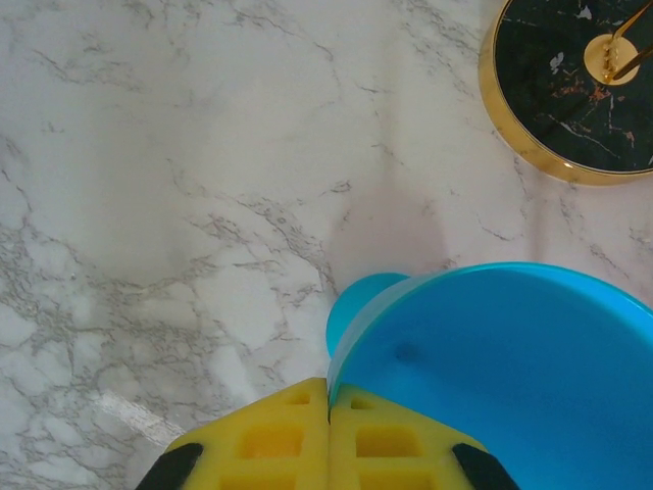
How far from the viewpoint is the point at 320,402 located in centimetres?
7.9

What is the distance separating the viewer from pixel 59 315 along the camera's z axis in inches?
9.86

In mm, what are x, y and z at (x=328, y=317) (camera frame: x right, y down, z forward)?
(1, 43, 251)

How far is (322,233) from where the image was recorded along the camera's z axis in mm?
259

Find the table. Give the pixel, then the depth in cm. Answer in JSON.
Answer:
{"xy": [153, 153], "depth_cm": 26.5}

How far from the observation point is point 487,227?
260mm

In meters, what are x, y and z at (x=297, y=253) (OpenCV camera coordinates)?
(-0.018, 0.003, 0.257)

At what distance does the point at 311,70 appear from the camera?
0.899 ft

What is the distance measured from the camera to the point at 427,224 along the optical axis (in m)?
0.260

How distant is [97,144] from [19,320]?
122 mm

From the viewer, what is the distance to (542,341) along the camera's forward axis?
12.0cm

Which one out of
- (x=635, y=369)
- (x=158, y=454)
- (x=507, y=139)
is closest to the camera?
(x=635, y=369)

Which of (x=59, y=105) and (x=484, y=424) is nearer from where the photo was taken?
(x=484, y=424)

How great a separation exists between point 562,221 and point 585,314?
175mm

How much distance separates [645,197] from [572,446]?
0.727 feet

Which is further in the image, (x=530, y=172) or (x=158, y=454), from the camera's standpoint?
(x=530, y=172)

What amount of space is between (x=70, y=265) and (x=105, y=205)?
0.144ft

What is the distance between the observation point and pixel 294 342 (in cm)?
24.9

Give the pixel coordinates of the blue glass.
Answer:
(509, 366)
